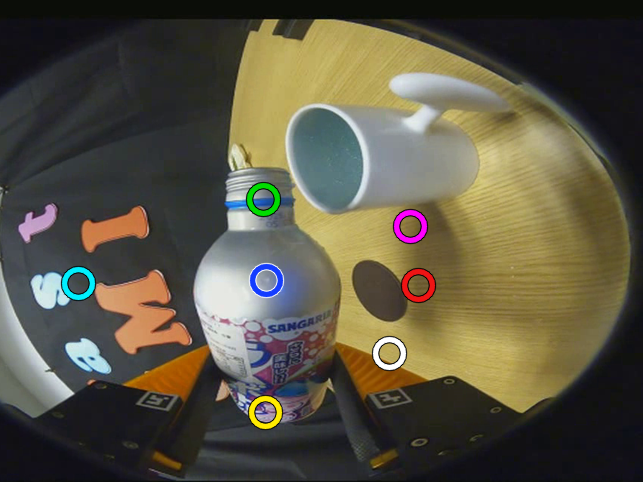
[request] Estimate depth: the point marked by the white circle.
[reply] ~22.5 centimeters.
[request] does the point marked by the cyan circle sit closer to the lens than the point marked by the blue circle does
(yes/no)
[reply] No.
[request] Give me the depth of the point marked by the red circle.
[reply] ~18.1 centimeters.
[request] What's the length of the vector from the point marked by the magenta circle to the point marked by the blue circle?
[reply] ~12.8 centimeters.
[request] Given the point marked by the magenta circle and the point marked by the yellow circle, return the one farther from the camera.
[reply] The point marked by the magenta circle.
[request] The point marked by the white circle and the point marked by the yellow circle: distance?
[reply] ~16.2 centimeters.
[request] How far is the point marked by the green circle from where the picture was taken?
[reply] ~9.1 centimeters.
